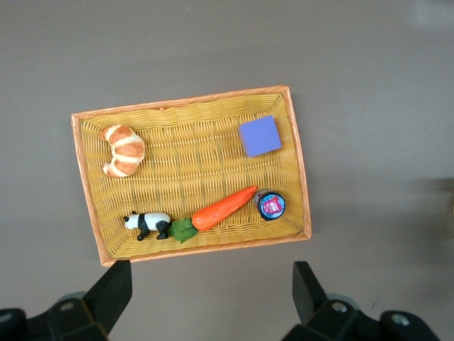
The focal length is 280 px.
The lateral shift required before the jaws line up with the basket at 196,163 is 5.7 centimeters to the left.
The along-axis distance from the fingertips to the basket at 196,163 works out to 39.4 centimeters.
Pointing the fingers straight at the croissant at 128,145 calls for a shift of 17.4 centimeters to the left and 8.3 centimeters up.
Counting only the direction the gripper points, the croissant at 128,145 is ahead of the jaw tips by 34.5 centimeters.
Seen from the wrist camera, the basket at 196,163 sits off the gripper axis vertically, at 4.7 centimeters up.
